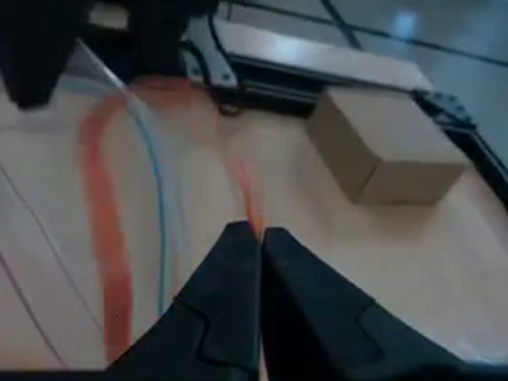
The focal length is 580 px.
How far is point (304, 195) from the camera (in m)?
0.50
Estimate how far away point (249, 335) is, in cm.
6.6
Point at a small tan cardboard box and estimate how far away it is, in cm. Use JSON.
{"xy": [390, 154], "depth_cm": 49.5}
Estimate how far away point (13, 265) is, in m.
0.36
